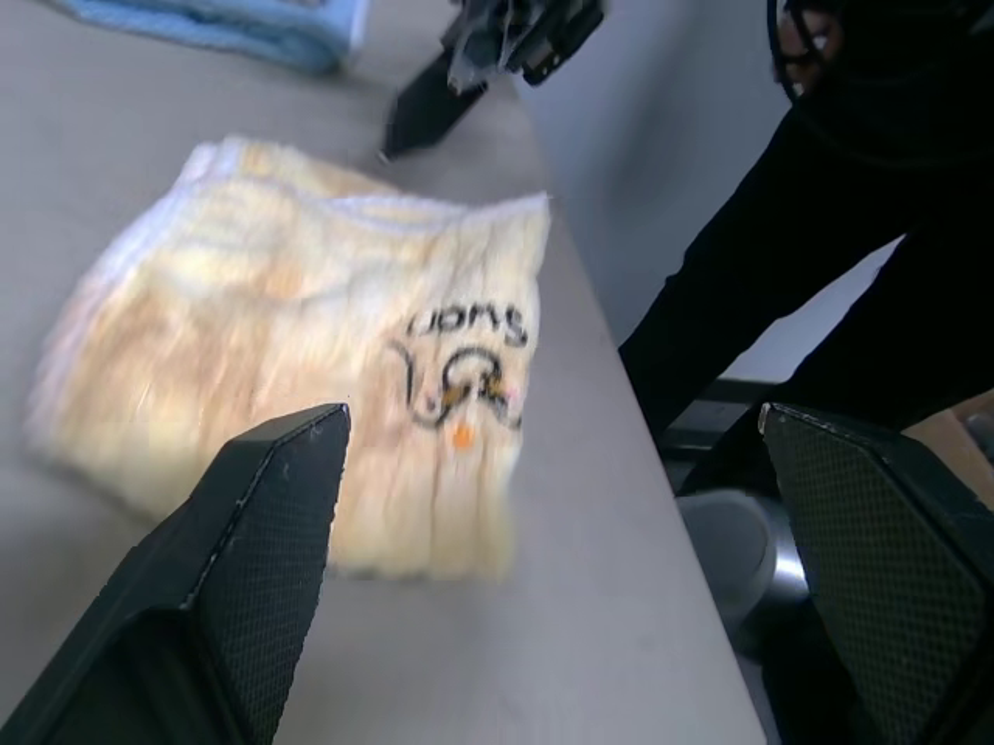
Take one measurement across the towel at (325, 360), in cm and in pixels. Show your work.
Actual size ≈ 12.5 cm
Opposite edges: (63, 312), (524, 398)
Size in pixels = √((524 - 63)² + (398 - 312)²) = 469 px
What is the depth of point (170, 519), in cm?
6.7
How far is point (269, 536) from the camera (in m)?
0.071
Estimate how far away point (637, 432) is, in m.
0.234
